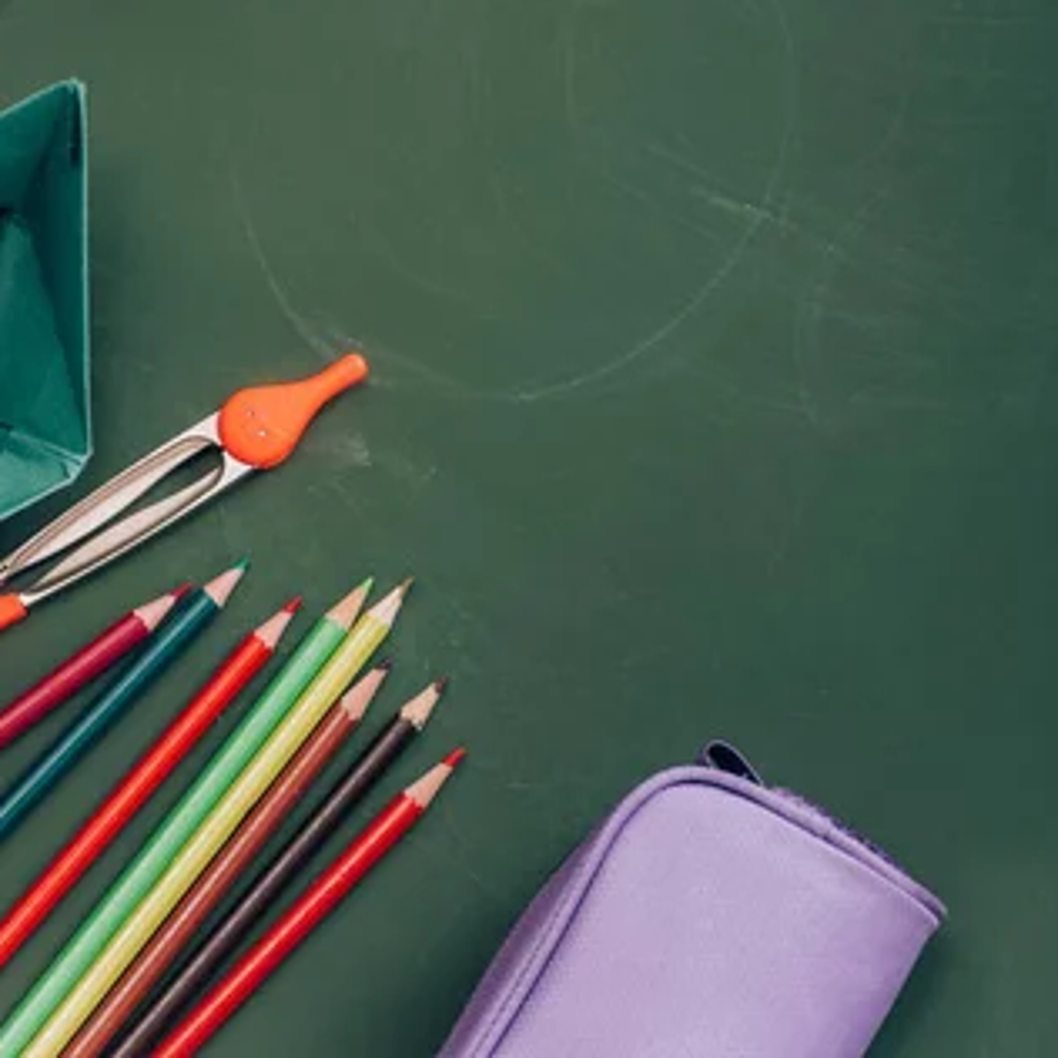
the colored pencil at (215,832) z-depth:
34 in.
